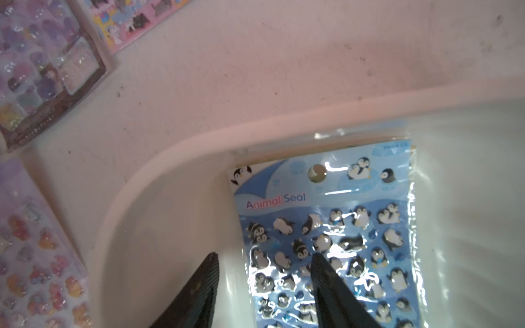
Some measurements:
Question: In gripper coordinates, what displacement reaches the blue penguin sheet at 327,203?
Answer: right by 3.7 cm, up by 2.1 cm, forward by 2.1 cm

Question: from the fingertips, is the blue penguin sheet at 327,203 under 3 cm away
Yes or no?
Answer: no

